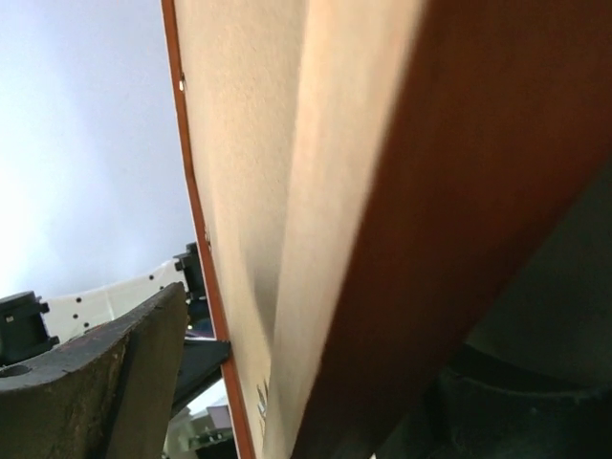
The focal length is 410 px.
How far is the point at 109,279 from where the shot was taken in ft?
3.24

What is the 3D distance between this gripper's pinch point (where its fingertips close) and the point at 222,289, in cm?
14.2

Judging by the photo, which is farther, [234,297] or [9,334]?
[9,334]

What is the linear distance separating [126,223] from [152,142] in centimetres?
20.6

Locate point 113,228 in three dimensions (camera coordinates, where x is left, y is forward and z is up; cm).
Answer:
(44.3, 92.1, 0.3)

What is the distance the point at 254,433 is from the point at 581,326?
0.720ft

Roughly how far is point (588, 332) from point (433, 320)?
31 mm

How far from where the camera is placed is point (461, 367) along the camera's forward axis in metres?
0.08

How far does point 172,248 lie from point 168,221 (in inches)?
3.03

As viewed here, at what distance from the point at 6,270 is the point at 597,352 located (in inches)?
43.64

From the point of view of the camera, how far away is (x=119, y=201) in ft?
2.92

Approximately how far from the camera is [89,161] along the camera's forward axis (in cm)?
82.8

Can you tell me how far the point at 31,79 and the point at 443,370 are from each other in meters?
0.89

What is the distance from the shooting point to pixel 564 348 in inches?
3.13

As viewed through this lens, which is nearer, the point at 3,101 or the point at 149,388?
the point at 149,388

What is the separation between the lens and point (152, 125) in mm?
829

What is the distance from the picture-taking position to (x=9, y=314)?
0.49 m

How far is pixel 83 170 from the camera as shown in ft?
2.74

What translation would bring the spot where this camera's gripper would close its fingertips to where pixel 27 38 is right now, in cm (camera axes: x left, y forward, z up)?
(47.6, 54.1, 35.7)

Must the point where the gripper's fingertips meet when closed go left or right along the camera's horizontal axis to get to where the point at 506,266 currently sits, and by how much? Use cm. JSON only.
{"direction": "right", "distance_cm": 4.0}

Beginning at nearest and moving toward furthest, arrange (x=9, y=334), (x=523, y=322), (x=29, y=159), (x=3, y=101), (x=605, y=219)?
(x=605, y=219) < (x=523, y=322) < (x=9, y=334) < (x=3, y=101) < (x=29, y=159)

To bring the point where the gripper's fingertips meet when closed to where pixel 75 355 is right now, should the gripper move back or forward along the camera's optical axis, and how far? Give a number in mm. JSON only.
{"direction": "back", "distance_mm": 70}

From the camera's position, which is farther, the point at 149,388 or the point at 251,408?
the point at 251,408

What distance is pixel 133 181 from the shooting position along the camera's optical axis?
34.58 inches

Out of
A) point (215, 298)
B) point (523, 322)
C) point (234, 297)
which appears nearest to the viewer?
point (523, 322)

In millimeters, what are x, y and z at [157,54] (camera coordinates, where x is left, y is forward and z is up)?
(282, 763, 332)

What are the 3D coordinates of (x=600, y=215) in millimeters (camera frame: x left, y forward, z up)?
(-44, 65, 2)
